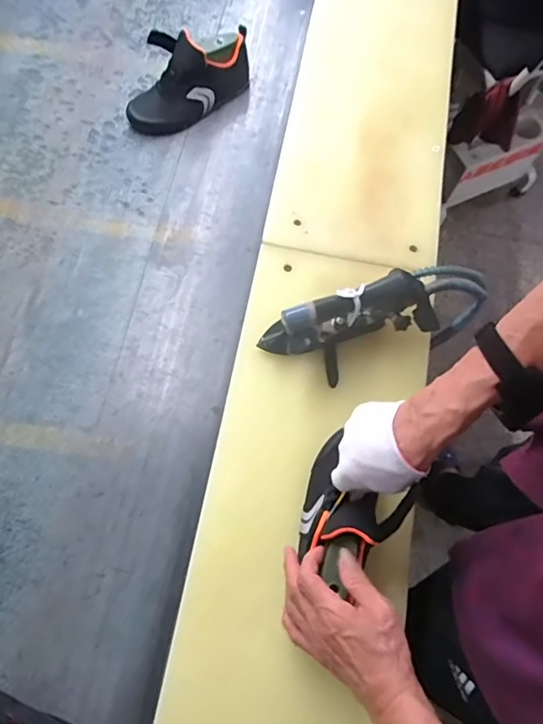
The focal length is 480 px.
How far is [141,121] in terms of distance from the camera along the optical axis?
2.783 feet

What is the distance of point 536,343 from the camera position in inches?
15.54

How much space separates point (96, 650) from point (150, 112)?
83.5 centimetres

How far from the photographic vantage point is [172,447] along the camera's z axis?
68.4 cm

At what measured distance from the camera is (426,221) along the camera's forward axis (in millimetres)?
751

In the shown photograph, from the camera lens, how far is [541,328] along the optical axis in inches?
15.35

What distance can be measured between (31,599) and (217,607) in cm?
23.9

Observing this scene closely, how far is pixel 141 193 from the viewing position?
815 millimetres

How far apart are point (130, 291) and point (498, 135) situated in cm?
109.6

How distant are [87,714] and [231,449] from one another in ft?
1.153

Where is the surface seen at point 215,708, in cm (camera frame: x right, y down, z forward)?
(-6.3, 38.9, 53.8)

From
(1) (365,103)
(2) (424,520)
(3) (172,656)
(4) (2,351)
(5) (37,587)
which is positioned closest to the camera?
(3) (172,656)

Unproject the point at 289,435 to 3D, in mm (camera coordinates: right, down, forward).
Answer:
(24, 99, 645)

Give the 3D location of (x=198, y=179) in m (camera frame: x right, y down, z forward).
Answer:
(-0.125, -0.315, 0.829)

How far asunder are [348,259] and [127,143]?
45.9 centimetres

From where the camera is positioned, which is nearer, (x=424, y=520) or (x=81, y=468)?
(x=81, y=468)

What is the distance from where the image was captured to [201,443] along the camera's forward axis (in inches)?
26.97

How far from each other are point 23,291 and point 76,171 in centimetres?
23.7

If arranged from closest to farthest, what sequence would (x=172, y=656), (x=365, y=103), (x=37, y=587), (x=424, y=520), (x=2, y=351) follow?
(x=172, y=656) < (x=37, y=587) < (x=2, y=351) < (x=365, y=103) < (x=424, y=520)

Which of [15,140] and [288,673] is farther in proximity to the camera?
[15,140]

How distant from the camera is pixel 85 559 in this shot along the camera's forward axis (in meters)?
0.628

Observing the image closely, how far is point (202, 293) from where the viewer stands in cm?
75.6
